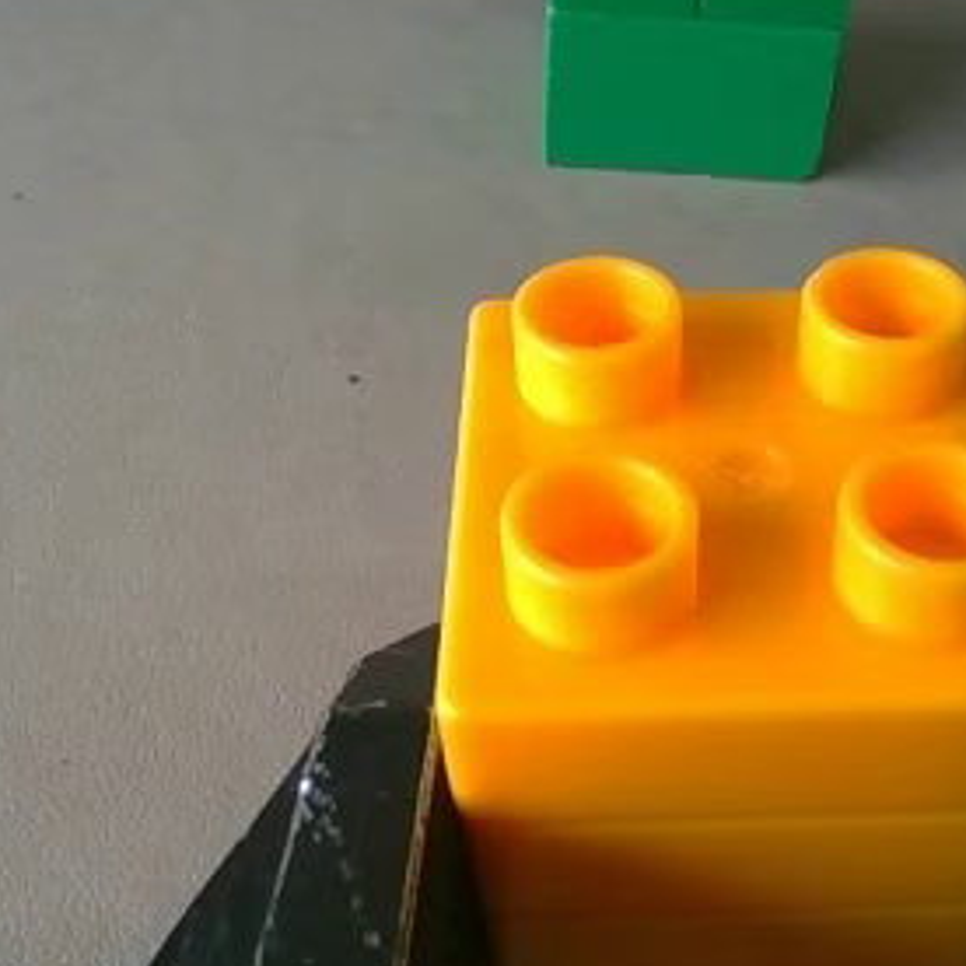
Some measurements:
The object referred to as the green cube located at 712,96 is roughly 0.032 m long.
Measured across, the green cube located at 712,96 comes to 0.017 m.
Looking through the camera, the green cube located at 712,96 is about 0.154 m away.
